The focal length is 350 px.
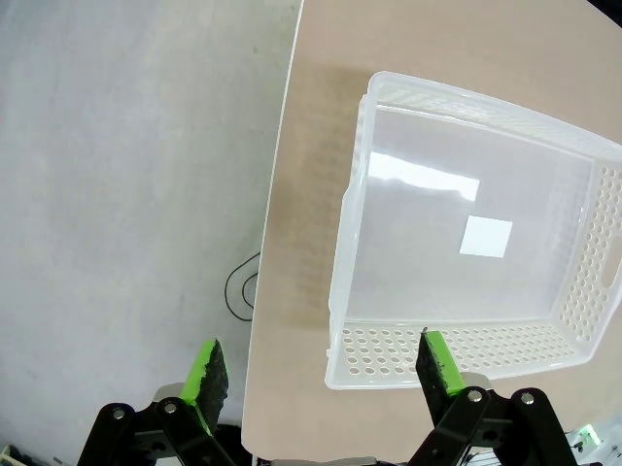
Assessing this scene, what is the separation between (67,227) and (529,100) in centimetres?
143.7

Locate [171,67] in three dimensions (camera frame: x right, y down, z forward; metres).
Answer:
(-0.450, -0.553, 0.988)

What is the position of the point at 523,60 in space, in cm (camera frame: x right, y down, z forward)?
(18.2, -15.2, 23.6)

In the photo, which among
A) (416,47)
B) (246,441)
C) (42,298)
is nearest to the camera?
(416,47)

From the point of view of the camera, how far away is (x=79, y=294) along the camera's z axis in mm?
1229

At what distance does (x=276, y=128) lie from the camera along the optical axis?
1073mm

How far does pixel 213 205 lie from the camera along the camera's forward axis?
1.15 m

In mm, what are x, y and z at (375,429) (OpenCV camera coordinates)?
(75, 221, 361)

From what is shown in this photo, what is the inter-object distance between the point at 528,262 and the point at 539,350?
0.09 m

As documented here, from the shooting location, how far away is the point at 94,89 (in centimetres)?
98.5

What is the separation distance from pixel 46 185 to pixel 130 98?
1.633ft

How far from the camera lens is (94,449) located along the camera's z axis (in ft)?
0.23

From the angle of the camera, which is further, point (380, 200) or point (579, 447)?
point (579, 447)

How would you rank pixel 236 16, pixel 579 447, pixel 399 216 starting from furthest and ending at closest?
pixel 236 16 > pixel 579 447 > pixel 399 216

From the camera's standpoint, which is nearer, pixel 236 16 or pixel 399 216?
pixel 399 216

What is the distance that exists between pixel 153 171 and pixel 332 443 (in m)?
1.03

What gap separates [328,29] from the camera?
0.23 metres

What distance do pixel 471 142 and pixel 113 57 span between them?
3.897 feet

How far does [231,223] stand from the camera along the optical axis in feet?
3.84

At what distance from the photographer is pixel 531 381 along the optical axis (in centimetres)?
36.0

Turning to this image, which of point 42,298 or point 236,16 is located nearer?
point 236,16

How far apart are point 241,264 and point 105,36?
0.96 metres

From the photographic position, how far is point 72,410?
1457 mm
